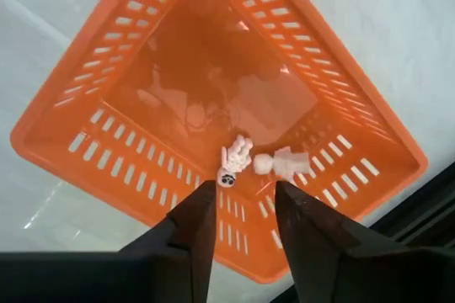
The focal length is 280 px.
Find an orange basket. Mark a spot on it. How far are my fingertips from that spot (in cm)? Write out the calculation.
Where the fingertips would meet: pixel (254, 198), depth ≈ 10.9 cm
Orange basket: pixel (77, 134), depth ≈ 12.9 cm
Ahead = object depth - fingertip depth = 12.9 - 10.9 = 2.0 cm
Right of the fingertips ≈ -8.1 cm
Down from the fingertips ≈ -2.6 cm
Total distance = √(ahead² + right² + down²) = √(2.0² + (-8.1)² + (-2.6)²) = 8.7 cm
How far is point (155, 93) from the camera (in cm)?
15.8
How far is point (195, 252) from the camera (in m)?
0.060
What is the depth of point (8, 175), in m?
0.176
